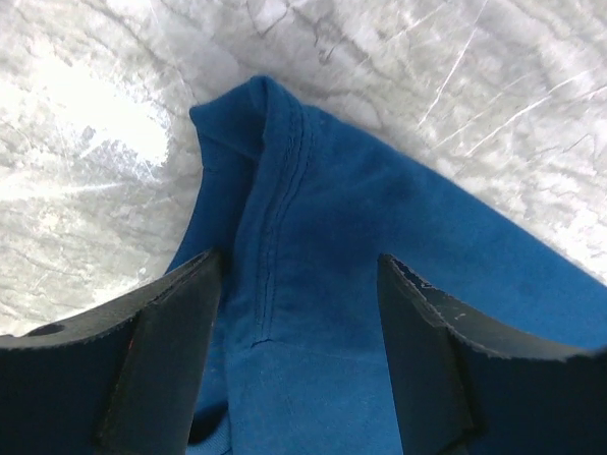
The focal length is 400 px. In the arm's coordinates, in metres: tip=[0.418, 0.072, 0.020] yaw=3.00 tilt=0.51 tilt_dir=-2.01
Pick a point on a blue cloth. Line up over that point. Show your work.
Blue cloth: at (306, 197)
Where the gripper would land: (297, 257)
Error right in the image ≈ 0.004 m
Error up in the image ≈ 0.025 m
Image right, in the arm's axes = (cos(yaw), sin(yaw)) = (cos(3.00), sin(3.00)) = (-0.990, 0.141)
Image up, in the arm's axes = (-sin(yaw), cos(yaw)) = (-0.141, -0.990)
Move = error right × image right + error up × image up = 0.004 × (-0.990, 0.141) + 0.025 × (-0.141, -0.990) = (-0.007, -0.024) m
Goal = tip + move = (0.418, 0.072) + (-0.007, -0.024) = (0.411, 0.048) m
Distance to move = √((-0.007)² + (-0.024)²) = 0.025 m
Lined up before moving (within 0.02 m)? 0.025 ≥ 0.02, so no
